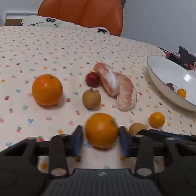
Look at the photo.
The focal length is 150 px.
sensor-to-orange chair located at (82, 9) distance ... 718 millimetres
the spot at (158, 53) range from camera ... 551 millimetres
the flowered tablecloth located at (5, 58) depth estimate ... 235 millimetres
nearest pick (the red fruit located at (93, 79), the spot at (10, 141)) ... The spot at (10, 141)
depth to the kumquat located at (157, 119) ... 206 millimetres
